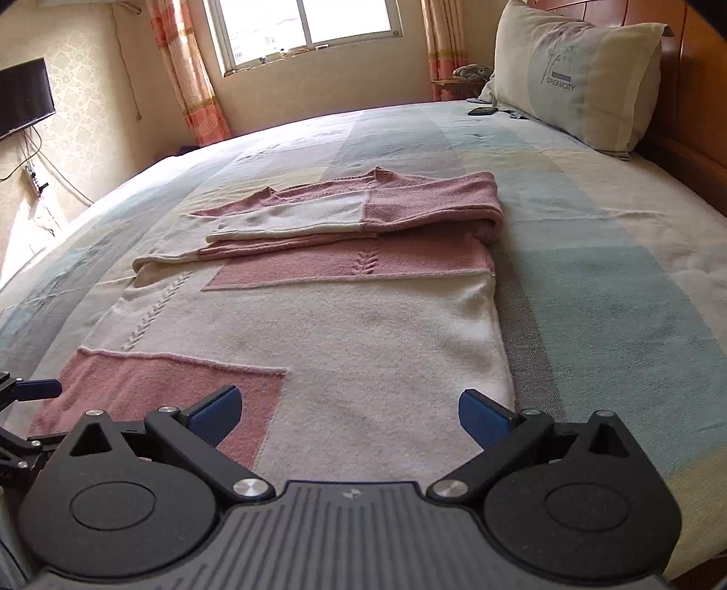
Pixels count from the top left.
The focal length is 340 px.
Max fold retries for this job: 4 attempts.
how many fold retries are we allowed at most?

The limit is 4 attempts.

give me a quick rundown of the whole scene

A partly folded pink and cream knit garment lies on a bed with a pastel checked cover, with the gripper's blue-tipped fingers in front of it. A pale pillow leans on the wooden headboard at right. Behind the bed are a window with patterned curtains and a wall-mounted screen at left.

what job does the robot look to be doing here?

It looks to be folding a knitted garment laid out on a bed.

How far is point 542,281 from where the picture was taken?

approx. 10.3 in

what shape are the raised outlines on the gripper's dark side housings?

Oval

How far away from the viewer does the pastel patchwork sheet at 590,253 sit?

approx. 10.9 in

